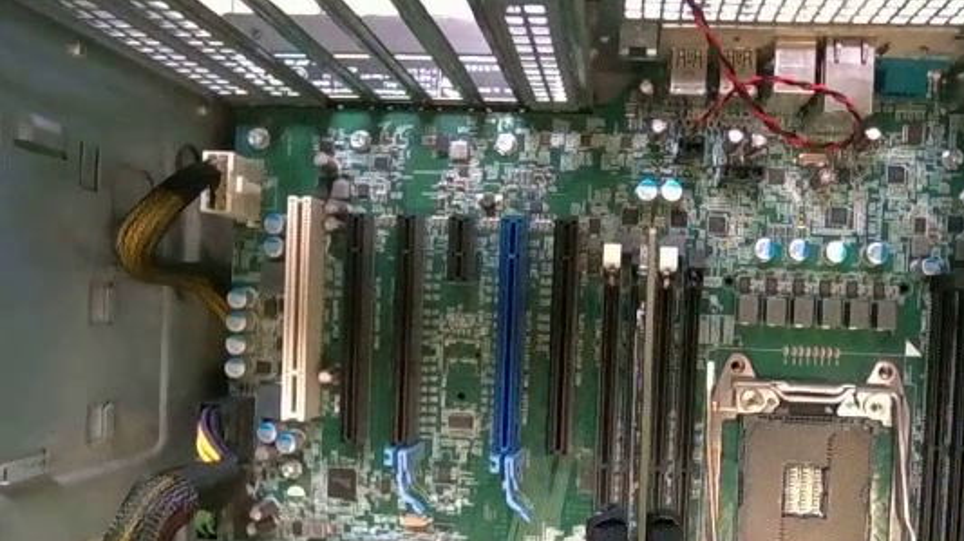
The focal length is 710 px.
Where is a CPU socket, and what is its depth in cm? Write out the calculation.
Position in the image: (805, 484)
Edges: (704, 484), (908, 484)
Apparent size = 908 − 704 = 204 px
True size ≈ 7.7 cm
Depth = focal length × true size ÷ apparent size = 710 × 7.7 ÷ 204 = 26.8 cm
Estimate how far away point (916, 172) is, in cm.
26.8
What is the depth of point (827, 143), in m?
0.267
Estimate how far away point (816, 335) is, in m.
0.271
